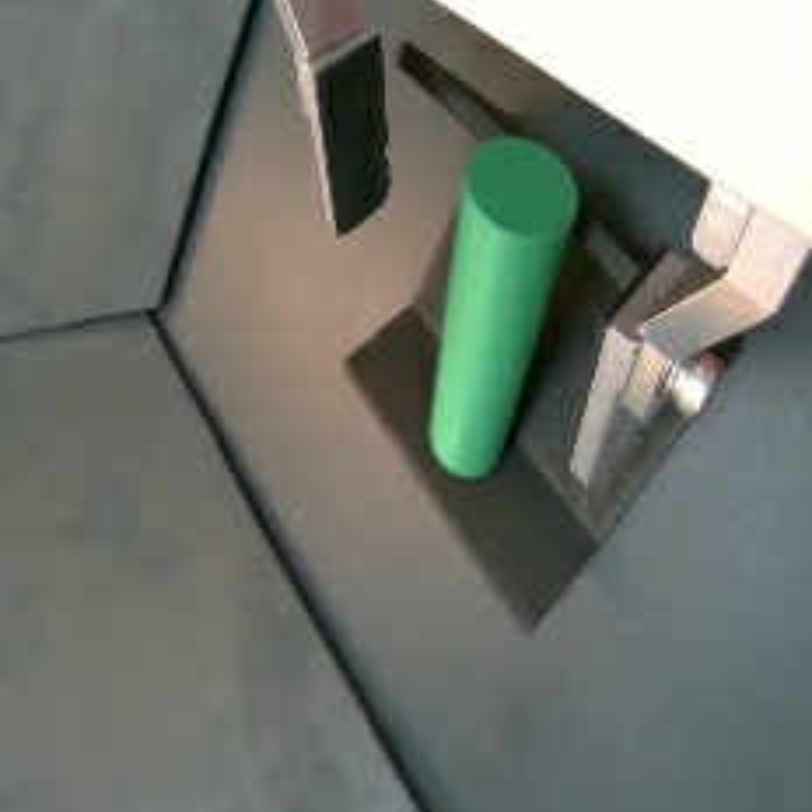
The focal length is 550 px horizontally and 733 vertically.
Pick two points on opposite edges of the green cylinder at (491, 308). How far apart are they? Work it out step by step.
Physical size ≈ 3.0 cm
Edge pixels: (448, 301), (544, 317)
Size in pixels = √((544 − 448)² + (317 − 301)²) = 97 px
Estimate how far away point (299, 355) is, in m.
0.316
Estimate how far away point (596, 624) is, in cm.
23.0
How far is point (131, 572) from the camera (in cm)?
32.5
